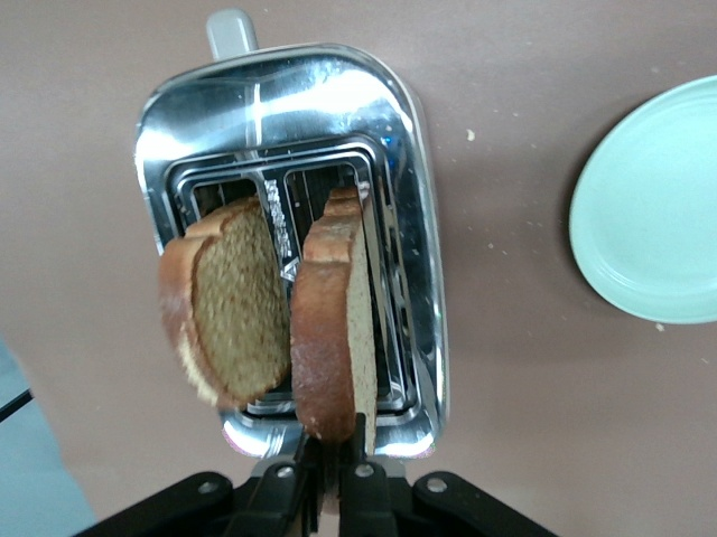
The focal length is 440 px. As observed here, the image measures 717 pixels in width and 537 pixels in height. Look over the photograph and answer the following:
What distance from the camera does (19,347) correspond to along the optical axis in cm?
53.0

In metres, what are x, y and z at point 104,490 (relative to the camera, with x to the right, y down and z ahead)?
(-0.364, 0.307, 0.608)

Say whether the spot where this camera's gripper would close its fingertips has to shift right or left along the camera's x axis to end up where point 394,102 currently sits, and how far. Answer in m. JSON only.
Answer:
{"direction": "right", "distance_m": 0.026}

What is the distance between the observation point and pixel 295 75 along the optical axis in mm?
201

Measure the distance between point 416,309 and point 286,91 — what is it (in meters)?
0.13

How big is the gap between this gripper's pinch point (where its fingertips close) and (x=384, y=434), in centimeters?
11.2

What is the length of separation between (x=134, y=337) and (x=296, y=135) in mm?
396

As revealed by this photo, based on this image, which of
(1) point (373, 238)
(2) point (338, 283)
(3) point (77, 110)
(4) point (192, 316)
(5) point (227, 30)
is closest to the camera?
(2) point (338, 283)

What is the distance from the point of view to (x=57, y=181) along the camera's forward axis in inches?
17.33

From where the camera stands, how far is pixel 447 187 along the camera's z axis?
1.272ft

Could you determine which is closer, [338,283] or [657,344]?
[338,283]

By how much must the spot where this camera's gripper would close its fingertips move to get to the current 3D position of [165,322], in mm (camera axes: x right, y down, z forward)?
(-82, -39, 40)

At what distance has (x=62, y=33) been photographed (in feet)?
1.27

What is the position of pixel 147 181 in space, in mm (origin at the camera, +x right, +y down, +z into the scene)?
(-114, -49, 230)

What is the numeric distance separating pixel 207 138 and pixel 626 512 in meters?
0.58

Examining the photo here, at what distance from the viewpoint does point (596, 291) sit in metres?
0.38

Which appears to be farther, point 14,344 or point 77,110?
point 14,344

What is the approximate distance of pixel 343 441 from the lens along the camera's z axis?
13.9 centimetres

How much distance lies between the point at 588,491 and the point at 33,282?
2.217ft

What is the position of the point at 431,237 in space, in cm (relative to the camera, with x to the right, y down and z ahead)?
(3.6, -1.9, 22.7)

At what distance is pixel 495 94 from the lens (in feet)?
1.17

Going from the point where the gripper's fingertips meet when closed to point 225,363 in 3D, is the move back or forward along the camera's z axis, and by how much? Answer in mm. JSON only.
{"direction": "forward", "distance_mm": 58}

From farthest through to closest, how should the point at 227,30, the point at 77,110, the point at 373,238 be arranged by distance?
the point at 77,110
the point at 227,30
the point at 373,238

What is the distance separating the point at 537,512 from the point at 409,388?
37.7 centimetres

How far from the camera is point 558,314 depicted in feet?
1.37

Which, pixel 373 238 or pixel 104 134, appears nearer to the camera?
pixel 373 238

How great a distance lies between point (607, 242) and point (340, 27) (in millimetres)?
292
